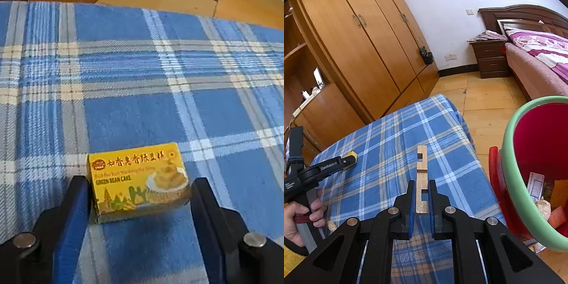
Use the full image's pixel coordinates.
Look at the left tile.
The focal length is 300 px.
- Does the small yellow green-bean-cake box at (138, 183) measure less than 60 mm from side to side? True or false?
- true
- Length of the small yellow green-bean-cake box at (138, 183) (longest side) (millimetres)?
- 39 mm
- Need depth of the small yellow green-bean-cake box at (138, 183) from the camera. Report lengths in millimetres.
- 114 mm
